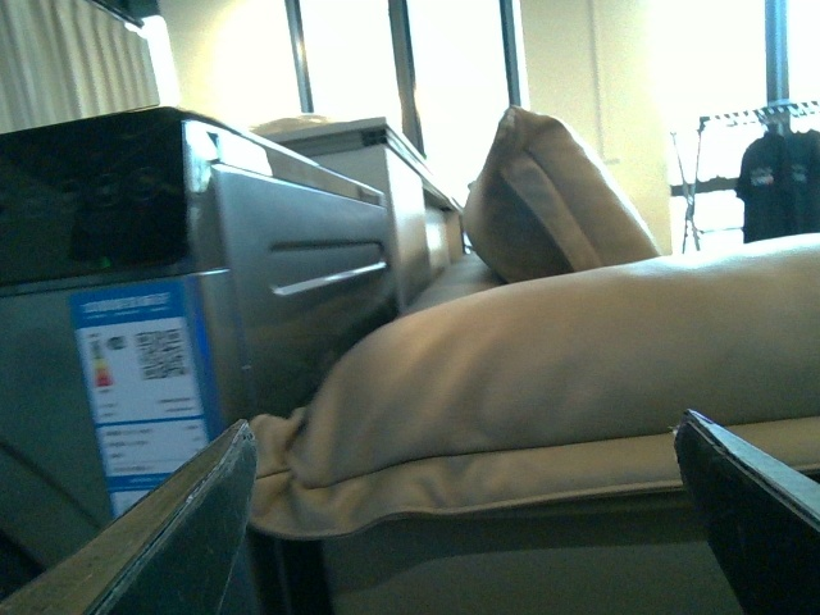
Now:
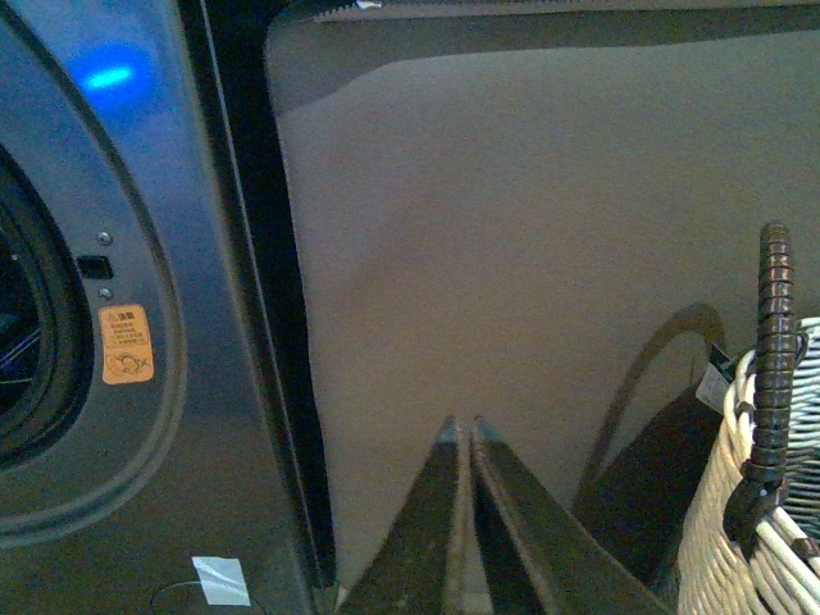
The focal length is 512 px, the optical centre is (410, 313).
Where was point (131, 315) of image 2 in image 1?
out of view
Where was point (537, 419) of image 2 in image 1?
out of view
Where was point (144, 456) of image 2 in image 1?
out of view
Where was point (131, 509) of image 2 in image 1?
out of view
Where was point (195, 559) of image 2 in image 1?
out of view
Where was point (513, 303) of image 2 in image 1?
out of view
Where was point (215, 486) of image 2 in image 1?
out of view
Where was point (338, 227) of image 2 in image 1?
out of view
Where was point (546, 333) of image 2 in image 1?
out of view
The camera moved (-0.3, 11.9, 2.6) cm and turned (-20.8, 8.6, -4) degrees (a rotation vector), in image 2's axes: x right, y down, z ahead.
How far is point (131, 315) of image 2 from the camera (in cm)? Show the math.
Same point in image 1: out of view, so can't triangulate
Depth ≈ 31.2 cm
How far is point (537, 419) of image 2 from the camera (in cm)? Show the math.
Same point in image 1: out of view, so can't triangulate
Depth ≈ 36.3 cm
